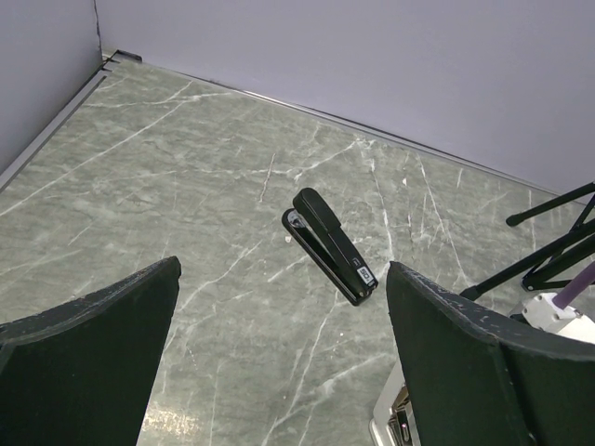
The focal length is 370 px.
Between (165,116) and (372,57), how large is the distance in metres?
0.340

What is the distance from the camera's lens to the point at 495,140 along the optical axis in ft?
2.226

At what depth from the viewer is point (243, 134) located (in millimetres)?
566

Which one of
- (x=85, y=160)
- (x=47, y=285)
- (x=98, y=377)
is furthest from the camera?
(x=85, y=160)

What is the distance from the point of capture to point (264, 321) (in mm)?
394

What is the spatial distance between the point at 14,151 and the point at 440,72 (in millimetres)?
632

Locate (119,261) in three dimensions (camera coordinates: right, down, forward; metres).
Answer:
(-0.190, 0.039, 0.389)

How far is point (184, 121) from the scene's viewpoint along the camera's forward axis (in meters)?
0.547

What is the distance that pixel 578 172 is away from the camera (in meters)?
0.713

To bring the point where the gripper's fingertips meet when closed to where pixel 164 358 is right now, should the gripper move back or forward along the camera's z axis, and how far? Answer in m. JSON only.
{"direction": "forward", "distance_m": 0.194}

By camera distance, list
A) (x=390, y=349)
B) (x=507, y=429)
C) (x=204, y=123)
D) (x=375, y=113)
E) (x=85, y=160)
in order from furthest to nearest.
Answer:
1. (x=375, y=113)
2. (x=204, y=123)
3. (x=85, y=160)
4. (x=390, y=349)
5. (x=507, y=429)

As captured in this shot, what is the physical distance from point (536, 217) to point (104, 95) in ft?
2.458

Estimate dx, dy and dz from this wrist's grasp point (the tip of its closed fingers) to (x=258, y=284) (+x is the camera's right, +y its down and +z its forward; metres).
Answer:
(-0.037, 0.050, 0.268)

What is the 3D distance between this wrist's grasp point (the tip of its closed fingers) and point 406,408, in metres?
0.256

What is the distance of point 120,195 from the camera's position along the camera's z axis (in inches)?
17.25

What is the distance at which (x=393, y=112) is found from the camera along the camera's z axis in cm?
65.9

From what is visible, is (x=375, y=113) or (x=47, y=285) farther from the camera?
(x=375, y=113)

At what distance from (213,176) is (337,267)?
20.9 cm

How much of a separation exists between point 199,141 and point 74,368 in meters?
0.485

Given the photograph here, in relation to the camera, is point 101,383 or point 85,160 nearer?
point 101,383

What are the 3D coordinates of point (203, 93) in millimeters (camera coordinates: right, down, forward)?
(-154, -218, 600)

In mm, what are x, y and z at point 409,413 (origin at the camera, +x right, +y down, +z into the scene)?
(104, 174, 332)

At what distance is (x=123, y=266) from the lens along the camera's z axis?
1.267 ft

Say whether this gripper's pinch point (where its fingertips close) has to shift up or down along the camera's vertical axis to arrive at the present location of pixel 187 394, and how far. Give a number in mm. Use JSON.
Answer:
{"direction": "down", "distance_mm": 137}

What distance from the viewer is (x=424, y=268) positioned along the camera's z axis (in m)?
0.504

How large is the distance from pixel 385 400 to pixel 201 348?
184 millimetres
